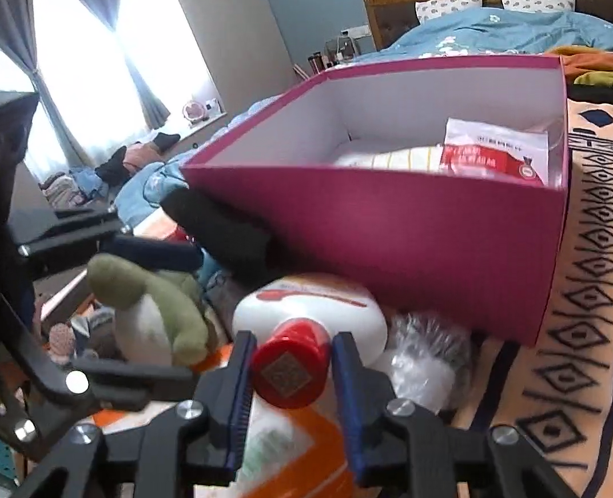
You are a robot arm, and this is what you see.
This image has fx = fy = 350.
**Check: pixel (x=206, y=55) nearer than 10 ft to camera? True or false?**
true

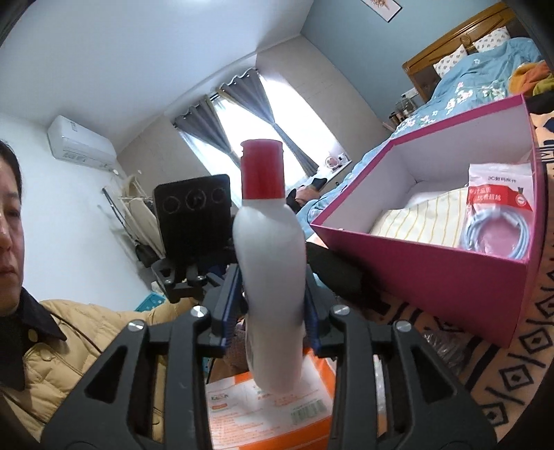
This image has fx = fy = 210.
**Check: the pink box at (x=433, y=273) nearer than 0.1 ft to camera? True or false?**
false

